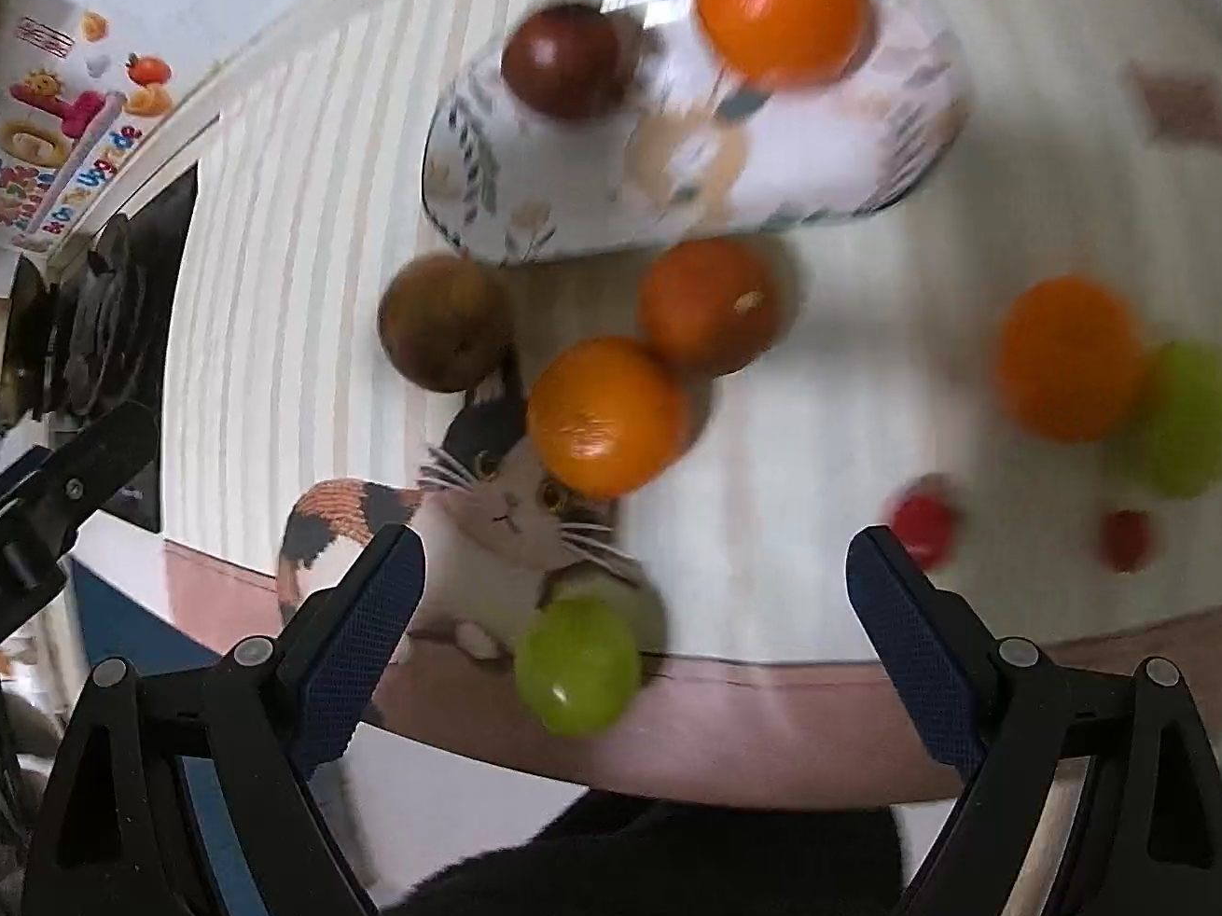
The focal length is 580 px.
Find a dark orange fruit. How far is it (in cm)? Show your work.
Pixel: (707, 304)
Endpoints: (637, 318), (784, 296)
Apparent size = sqrt((784 - 637)^2 + (318 - 296)^2) = 149 px
True size: about 5.7 cm
Depth = focal length * true size / apparent size = 580 * 5.7 / 149 = 22.2 cm
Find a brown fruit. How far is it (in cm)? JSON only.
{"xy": [442, 322], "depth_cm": 24.0}
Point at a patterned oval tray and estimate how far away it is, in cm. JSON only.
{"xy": [824, 177], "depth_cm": 23.4}
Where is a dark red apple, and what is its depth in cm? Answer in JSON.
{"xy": [563, 59], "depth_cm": 23.3}
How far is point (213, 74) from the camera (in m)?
0.44
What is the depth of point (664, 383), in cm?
21.9
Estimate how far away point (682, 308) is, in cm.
20.6
